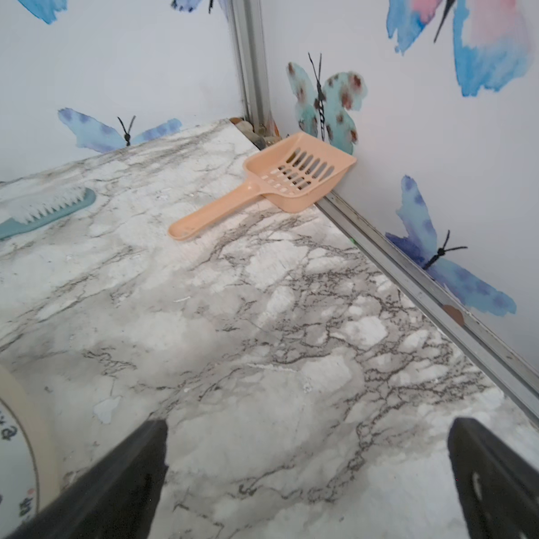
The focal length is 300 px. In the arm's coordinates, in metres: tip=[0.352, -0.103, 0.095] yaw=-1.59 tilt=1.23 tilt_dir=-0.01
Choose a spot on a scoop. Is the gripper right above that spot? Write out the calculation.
Scoop: pixel (294, 173)
Spot straight below the gripper: (311, 497)
Offset right in the picture ≈ -0.014 m
Offset up in the picture ≈ 0.281 m
Picture right, in the arm's axes = (cos(yaw), sin(yaw)) = (cos(-1.59), sin(-1.59)) = (-0.019, -1.000)
Picture up, in the arm's axes = (-sin(yaw), cos(yaw)) = (1.000, -0.019)
Move = offset right × picture right + offset up × picture up = -0.014 × (-0.019, -1.000) + 0.281 × (1.000, -0.019) = (0.281, 0.009) m
Goal = tip + move = (0.352, -0.103) + (0.281, 0.009) = (0.633, -0.094) m
Distance to move = √(0.281² + 0.009²) = 0.281 m
Lined up (within 0.02 m)? 0.281 ≥ 0.02, so no
